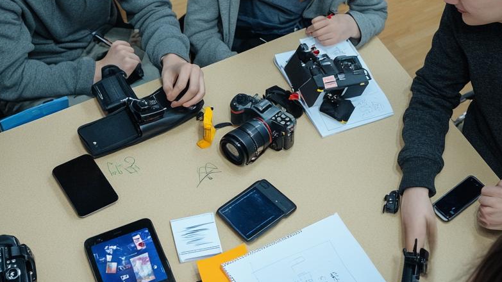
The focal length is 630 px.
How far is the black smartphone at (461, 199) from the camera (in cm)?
139.4
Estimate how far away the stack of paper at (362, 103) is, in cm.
158.1
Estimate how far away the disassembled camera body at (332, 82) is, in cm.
156.3
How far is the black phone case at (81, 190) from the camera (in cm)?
140.5
